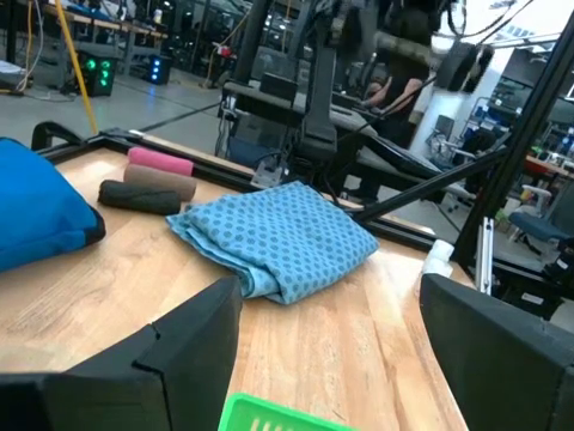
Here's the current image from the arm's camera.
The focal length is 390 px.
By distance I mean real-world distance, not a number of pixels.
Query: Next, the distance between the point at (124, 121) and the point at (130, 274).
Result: approx. 382.0 cm
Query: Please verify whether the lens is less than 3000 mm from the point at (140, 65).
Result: no
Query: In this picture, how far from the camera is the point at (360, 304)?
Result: approx. 50.2 cm
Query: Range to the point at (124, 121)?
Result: approx. 382.3 cm
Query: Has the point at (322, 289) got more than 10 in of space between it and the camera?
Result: yes
